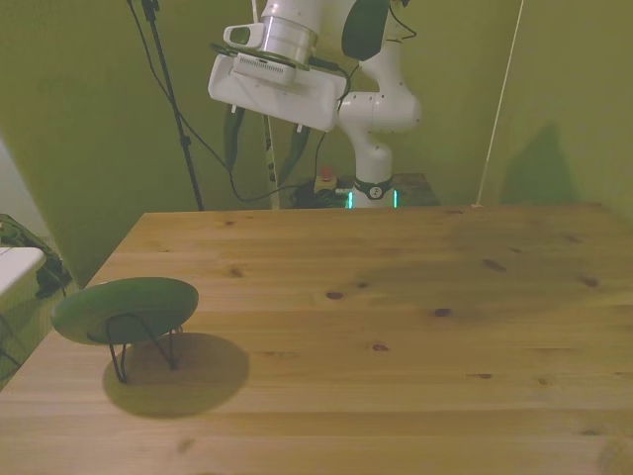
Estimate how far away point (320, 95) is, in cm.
55.2
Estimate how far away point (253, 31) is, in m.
0.54
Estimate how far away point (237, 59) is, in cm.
56.8
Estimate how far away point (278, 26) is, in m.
0.52
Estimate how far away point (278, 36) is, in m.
0.52
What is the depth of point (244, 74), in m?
0.57
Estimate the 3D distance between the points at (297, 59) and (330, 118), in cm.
9.1
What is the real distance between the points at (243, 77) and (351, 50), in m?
0.18
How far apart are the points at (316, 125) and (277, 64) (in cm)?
9.8
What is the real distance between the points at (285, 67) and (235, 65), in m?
0.08
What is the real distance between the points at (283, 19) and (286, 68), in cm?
6.1
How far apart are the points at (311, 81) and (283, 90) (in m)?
0.04
